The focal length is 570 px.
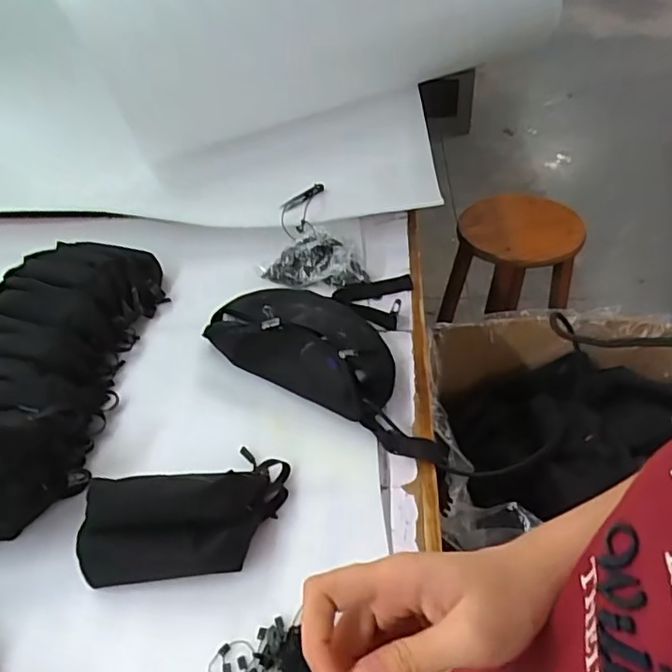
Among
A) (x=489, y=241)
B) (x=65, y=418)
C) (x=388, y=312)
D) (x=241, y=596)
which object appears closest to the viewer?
(x=241, y=596)

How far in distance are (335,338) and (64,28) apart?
3.228ft

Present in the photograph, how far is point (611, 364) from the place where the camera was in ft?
3.544

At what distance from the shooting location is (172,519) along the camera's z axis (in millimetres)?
574

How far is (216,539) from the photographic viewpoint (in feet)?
1.870

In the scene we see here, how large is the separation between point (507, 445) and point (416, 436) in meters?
0.408

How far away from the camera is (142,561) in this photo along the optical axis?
56.6 cm

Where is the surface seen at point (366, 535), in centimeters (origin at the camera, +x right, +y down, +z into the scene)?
(3.3, 21.7, 61.6)

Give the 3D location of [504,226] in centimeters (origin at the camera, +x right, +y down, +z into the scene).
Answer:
(37.2, -24.2, 125.5)

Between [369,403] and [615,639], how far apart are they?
0.495m

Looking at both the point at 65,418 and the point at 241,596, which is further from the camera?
the point at 65,418

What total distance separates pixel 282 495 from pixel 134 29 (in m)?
1.064

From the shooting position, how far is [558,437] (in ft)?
3.365

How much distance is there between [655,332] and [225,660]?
0.924 metres

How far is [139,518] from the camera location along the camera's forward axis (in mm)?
576

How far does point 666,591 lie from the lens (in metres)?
0.192

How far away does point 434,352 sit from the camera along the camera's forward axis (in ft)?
3.520

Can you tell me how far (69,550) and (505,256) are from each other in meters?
0.987

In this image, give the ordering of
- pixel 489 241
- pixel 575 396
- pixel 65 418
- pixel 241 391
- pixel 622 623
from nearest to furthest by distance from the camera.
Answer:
pixel 622 623, pixel 65 418, pixel 241 391, pixel 575 396, pixel 489 241

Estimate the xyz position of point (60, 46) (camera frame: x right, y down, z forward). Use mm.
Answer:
(-603, -634, 1239)

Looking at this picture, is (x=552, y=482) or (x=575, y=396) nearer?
(x=552, y=482)

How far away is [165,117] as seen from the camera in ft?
4.821

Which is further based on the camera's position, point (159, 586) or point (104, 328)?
point (104, 328)
